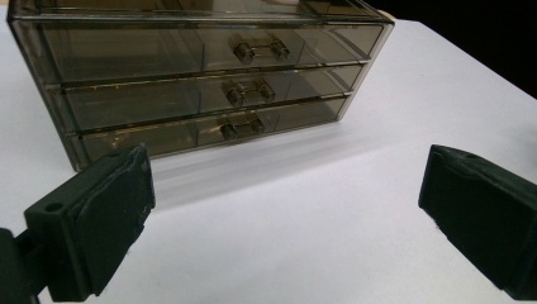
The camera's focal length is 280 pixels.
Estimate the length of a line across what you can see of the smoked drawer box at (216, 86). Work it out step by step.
Actual span ≈ 23.0 cm
Endpoints: (37, 86), (359, 86)
Span in pixels = 359 - 37 = 322 px
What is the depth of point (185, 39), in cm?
14.8
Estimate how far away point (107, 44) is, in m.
0.132
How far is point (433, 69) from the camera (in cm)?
43.8
